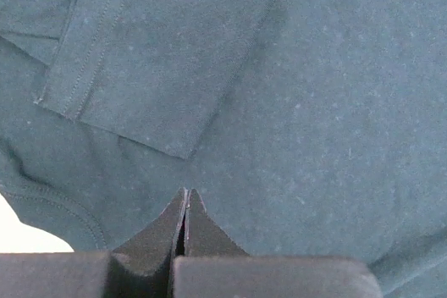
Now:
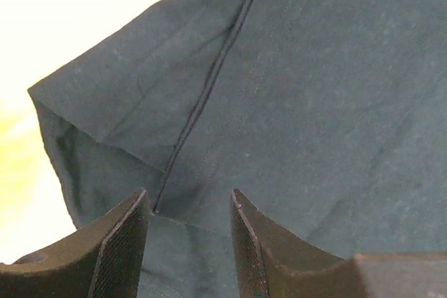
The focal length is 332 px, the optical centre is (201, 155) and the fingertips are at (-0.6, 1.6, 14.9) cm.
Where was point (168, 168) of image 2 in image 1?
[53, 60]
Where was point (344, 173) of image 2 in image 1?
[227, 63]
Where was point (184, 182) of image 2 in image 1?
[71, 77]
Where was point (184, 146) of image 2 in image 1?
[66, 37]
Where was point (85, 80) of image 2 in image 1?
out of view
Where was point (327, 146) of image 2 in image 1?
[207, 38]
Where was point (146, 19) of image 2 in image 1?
out of view
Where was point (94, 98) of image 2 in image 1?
out of view
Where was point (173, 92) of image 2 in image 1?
out of view
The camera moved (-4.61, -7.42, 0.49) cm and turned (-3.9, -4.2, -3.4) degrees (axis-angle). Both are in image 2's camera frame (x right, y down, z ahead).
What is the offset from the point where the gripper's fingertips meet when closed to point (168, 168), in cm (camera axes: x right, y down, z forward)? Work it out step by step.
Match in image 1: (53, 60)
Lens distortion: small
Without the rotation = (53, 60) rotated by (3.9, 4.2, 3.4) degrees = (85, 30)
Parallax in y = 30 - 168 = -138 px
Pixels from centre = 30 - 155 = -125 px
Depth = (focal length * move down - pixels from centre * move ahead) / parallax = (332 * (-7.42) - (-125) * 0.49) / (-138) = (-2463.44 - (-61.25)) / (-138) = -2402.19 / (-138) = 17.4 cm
Right of the camera = (x - centre x) * depth / focal length = (168 - 201) * 17.4 / 332 = -1.7 cm
Down from the camera = (y - centre y) * depth / focal length = (168 - 155) * 17.4 / 332 = 0.7 cm
From the fingertips = (right, down, depth) - fingertips = (-1.7, 0.7, 17.4) - (-0.6, 1.6, 14.9) = (-1.1, -0.9, 2.5) cm
Would closing now pinch that exact spot? no
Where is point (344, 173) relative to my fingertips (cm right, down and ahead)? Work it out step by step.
Match in image 1: (227, 63)
Lens distortion: small
Without the rotation = (227, 63) rotated by (3.9, 4.2, 3.4) degrees = (259, 40)
Parallax in y = 40 - 173 = -133 px
Pixels from centre = 40 - 155 = -115 px
Depth = (focal length * move down - pixels from centre * move ahead) / parallax = (332 * (-7.42) - (-115) * 0.49) / (-133) = (-2463.44 - (-56.35)) / (-133) = -2407.09 / (-133) = 18.1 cm
Right of the camera = (x - centre x) * depth / focal length = (344 - 201) * 18.1 / 332 = 7.8 cm
Down from the camera = (y - centre y) * depth / focal length = (173 - 155) * 18.1 / 332 = 1.0 cm
From the fingertips = (right, down, depth) - fingertips = (7.8, 1.0, 18.1) - (-0.6, 1.6, 14.9) = (8.4, -0.6, 3.2) cm
Would closing now pinch that exact spot? no
